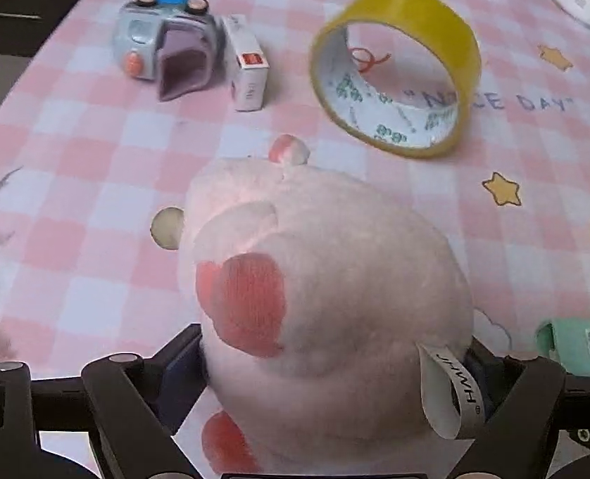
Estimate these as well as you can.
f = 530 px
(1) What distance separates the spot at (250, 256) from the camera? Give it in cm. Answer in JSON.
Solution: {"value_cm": 11}
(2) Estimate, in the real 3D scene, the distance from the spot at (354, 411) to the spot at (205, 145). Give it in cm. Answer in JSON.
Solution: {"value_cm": 18}
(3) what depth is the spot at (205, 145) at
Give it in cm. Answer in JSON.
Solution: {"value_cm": 26}
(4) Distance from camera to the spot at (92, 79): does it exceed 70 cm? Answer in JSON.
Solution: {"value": false}
